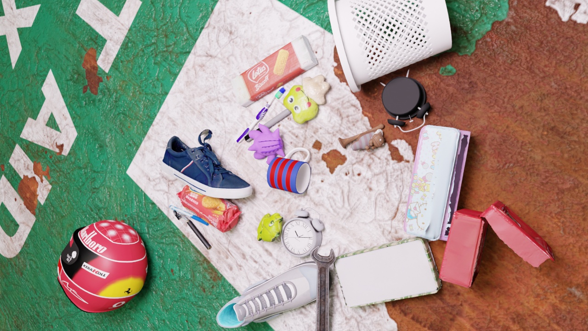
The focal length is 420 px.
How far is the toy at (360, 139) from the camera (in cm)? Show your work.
Edge pixels: (339, 142), (384, 126)
Real size ≈ 10.4 cm
Size in pixels = √((384 - 339)² + (142 - 126)²) = 48 px
Distance = focal length × real size / size in pixels = 420 × 10.4 / 48 = 91.0 cm
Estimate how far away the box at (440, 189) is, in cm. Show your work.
Edge pixels: (448, 127), (426, 239)
Real size ≈ 22.0 cm
Size in pixels = √((448 - 426)² + (239 - 127)²) = 114 px
Distance = focal length × real size / size in pixels = 420 × 22.0 / 114 = 81.1 cm
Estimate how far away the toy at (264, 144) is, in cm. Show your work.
Edge pixels: (267, 127), (267, 163)
Real size ≈ 8.8 cm
Size in pixels = 163 - 127 = 36 px
Distance = focal length × real size / size in pixels = 420 × 8.8 / 36 = 102.7 cm
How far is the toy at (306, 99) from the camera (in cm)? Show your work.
Edge pixels: (289, 111), (328, 83)
Real size ≈ 11.1 cm
Size in pixels = √((328 - 289)² + (111 - 83)²) = 48 px
Distance = focal length × real size / size in pixels = 420 × 11.1 / 48 = 97.1 cm
